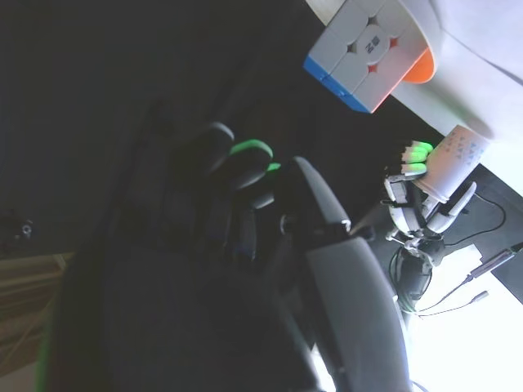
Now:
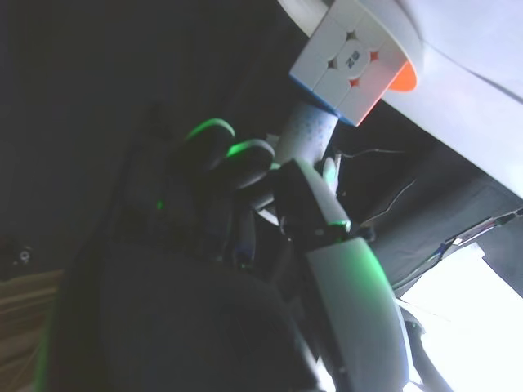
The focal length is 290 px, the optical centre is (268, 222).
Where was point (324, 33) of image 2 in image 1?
[345, 15]
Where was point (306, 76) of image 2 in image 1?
[325, 59]
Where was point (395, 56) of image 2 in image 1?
[416, 43]
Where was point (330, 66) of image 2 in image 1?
[349, 50]
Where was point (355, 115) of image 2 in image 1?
[371, 102]
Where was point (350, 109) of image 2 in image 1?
[366, 96]
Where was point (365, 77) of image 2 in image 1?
[384, 63]
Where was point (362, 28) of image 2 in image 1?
[384, 13]
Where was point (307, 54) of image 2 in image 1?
[327, 37]
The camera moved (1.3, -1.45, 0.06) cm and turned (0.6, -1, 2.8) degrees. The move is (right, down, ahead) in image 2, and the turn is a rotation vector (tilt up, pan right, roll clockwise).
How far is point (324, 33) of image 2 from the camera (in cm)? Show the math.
In image 1: (345, 15)
Lens distortion: too large to triangulate
Depth by eye ≈ 20.8 cm
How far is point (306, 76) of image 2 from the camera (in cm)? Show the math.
In image 1: (325, 59)
Lens distortion: too large to triangulate
Depth by eye ≈ 22.0 cm
